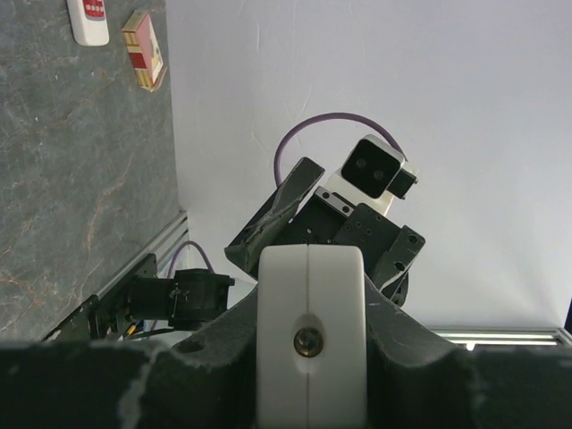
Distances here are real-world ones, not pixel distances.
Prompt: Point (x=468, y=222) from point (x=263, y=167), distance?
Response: ~47.8 centimeters.

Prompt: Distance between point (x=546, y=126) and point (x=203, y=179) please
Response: ~74.0 centimeters.

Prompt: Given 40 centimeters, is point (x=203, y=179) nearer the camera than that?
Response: No.

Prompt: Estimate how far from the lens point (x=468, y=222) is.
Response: ~84.4 centimeters.

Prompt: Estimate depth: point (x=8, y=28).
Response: ~35.8 centimeters.

